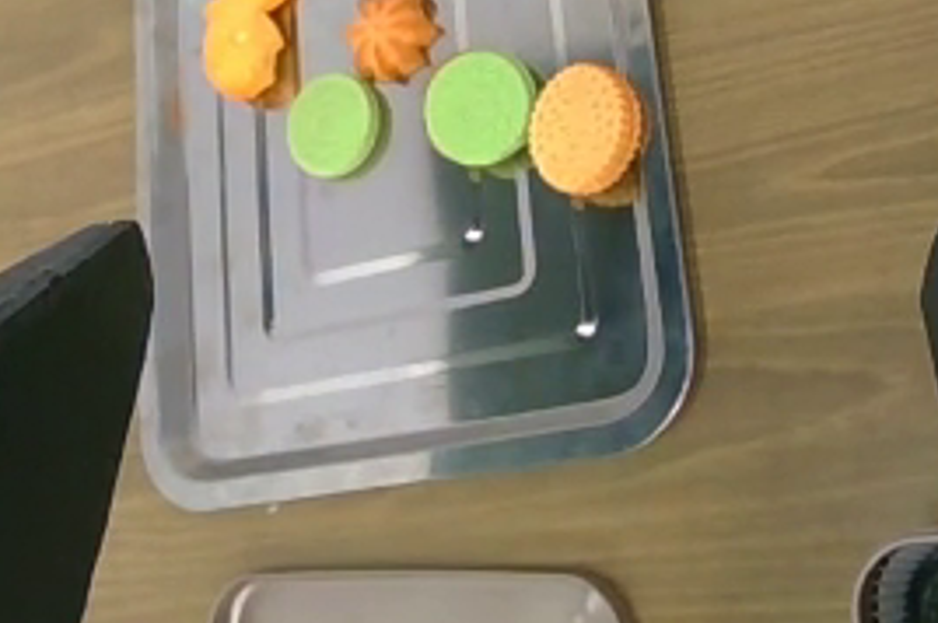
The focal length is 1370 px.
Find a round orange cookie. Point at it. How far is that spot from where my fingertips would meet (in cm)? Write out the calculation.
Where the fingertips would meet: at (519, 298), depth ≈ 14.9 cm
Round orange cookie: at (589, 120), depth ≈ 49.4 cm
Ahead = object depth − fingertip depth = 49.4 − 14.9 = 34.5 cm
Right of the fingertips ≈ 2.2 cm
Down from the fingertips ≈ -2.5 cm
Distance = √(ahead² + right² + down²) = √(34.5² + 2.2² + (-2.5)²) = 34.7 cm
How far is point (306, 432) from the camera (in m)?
0.554
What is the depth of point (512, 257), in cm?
52.2
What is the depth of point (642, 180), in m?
0.493
